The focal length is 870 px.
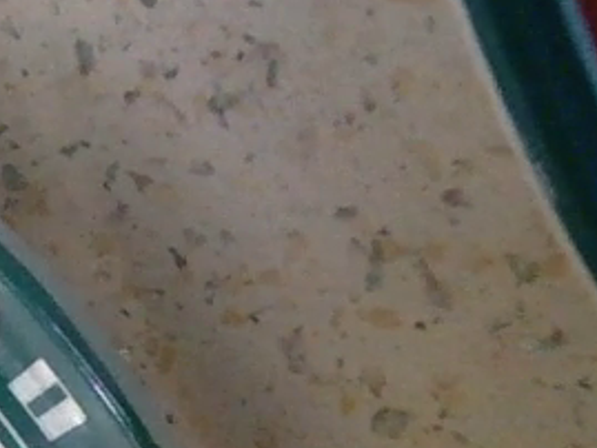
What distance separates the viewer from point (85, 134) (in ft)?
0.274

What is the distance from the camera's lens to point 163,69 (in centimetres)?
7.9

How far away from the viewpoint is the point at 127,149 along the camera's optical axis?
0.082 m

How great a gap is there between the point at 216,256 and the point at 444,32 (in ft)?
0.093

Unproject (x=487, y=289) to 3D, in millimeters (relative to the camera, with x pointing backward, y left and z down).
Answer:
(-72, -15, 5)

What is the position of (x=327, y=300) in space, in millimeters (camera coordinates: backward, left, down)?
(-78, -2, 7)

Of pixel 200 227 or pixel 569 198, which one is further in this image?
pixel 200 227

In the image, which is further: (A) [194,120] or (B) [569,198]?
(A) [194,120]

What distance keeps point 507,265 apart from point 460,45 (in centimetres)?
1.7

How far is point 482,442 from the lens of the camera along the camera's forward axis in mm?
75

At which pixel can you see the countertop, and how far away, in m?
[347,220], 0.076 m

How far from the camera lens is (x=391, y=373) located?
7.7cm

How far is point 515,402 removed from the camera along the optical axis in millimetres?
73

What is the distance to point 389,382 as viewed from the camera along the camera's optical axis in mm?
77

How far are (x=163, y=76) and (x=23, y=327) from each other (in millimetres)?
26

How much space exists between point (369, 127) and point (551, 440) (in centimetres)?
3.0

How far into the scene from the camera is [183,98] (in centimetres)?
7.9
